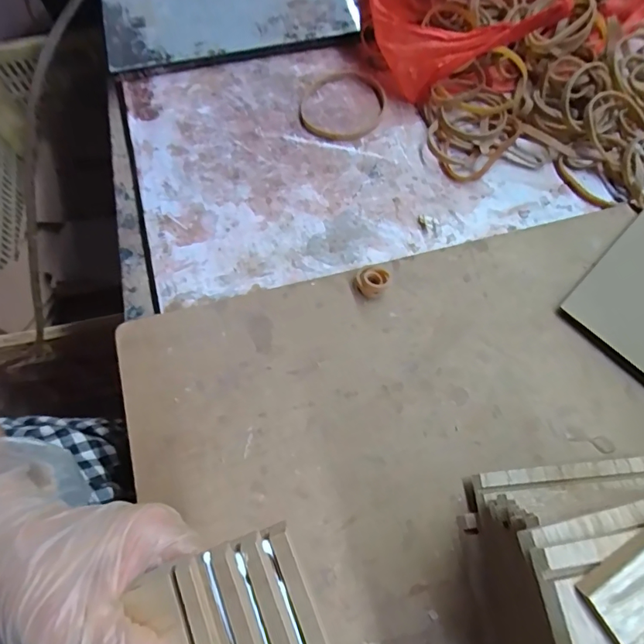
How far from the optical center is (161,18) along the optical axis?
0.391 metres

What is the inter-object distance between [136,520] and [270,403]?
108 millimetres

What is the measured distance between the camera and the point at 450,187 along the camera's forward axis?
0.346 m

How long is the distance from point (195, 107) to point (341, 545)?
33.1cm

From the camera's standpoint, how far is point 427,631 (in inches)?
9.73

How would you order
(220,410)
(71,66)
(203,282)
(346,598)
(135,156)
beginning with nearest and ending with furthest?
(346,598) → (220,410) → (203,282) → (135,156) → (71,66)

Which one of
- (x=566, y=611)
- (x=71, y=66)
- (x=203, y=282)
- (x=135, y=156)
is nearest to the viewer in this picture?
(x=566, y=611)

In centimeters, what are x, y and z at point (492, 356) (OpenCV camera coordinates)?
(11.0, 2.2, 29.8)

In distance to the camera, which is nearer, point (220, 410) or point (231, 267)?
point (220, 410)

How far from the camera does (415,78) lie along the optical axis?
35.1 centimetres

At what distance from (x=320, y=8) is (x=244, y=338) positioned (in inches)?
11.72

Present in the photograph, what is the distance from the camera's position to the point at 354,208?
0.338m

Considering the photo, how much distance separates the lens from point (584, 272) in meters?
0.312

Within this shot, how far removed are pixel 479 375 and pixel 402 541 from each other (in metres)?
0.110

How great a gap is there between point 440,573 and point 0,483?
0.228m

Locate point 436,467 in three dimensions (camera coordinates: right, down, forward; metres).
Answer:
(0.068, 0.087, 0.277)

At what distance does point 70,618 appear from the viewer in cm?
16.4

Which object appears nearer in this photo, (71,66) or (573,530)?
(573,530)

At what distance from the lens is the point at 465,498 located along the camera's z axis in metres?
0.271

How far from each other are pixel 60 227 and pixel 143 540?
750mm

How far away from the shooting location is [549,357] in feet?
0.976

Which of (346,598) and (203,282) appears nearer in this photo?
(346,598)

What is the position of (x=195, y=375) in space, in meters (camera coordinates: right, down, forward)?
(-0.078, 0.033, 0.286)
